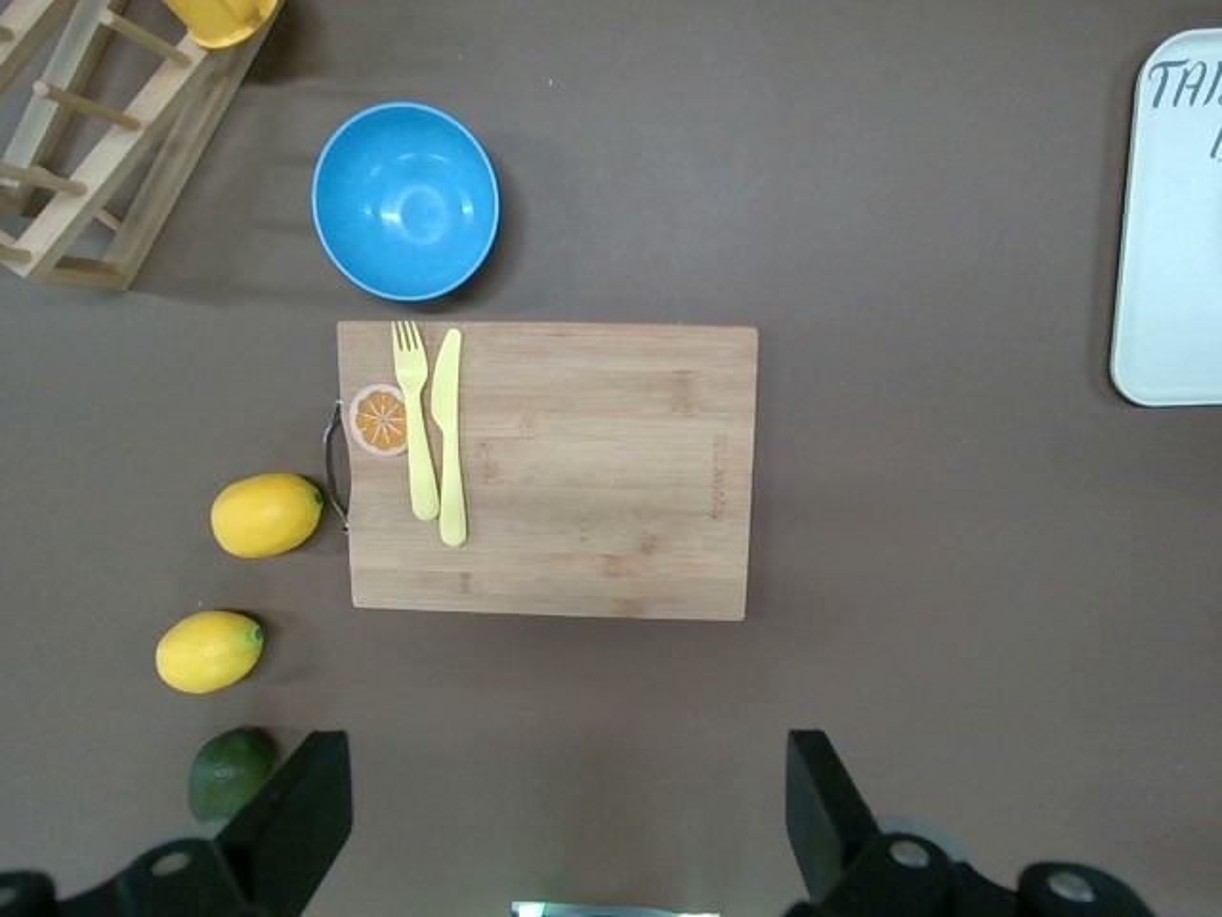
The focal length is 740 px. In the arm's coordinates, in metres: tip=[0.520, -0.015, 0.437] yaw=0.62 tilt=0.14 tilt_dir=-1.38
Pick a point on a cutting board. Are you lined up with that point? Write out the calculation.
Cutting board: at (608, 434)
Where the gripper would land: (636, 428)
Error right in the image: about -0.022 m
Error up in the image: about -0.005 m
Image right, in the arm's axes = (cos(yaw), sin(yaw)) = (cos(0.62), sin(0.62)) = (0.814, 0.581)
Image up, in the arm's axes = (-sin(yaw), cos(yaw)) = (-0.581, 0.814)
Move = error right * image right + error up * image up = -0.022 * (0.814, 0.581) + (-0.005) * (-0.581, 0.814) = (-0.015, -0.017) m
Goal = tip + move = (0.520, -0.015) + (-0.015, -0.017) = (0.505, -0.032) m
Length of the move = sqrt((-0.015)^2 + (-0.017)^2) = 0.023 m
Lined up (within 0.02 m)? 0.023 >= 0.02, so no
